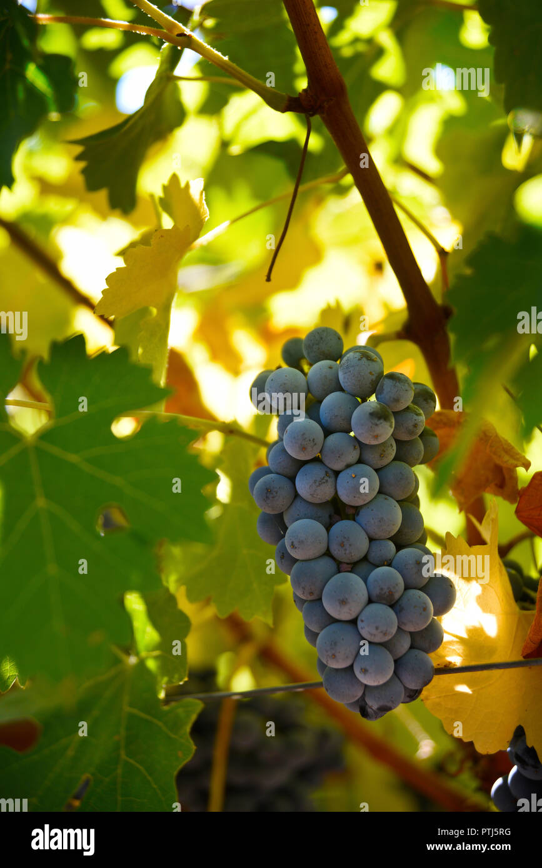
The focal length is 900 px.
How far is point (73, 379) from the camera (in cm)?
32.9
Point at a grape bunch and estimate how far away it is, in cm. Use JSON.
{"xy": [352, 517], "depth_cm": 31.3}
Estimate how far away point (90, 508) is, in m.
0.318
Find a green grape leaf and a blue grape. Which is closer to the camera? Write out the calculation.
Green grape leaf: at (231, 549), depth ≈ 41.4 cm
Blue grape: at (307, 511), depth ≈ 30.8 cm
Depths: 30.8 < 41.4
Closer: blue grape
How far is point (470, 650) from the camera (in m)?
0.338
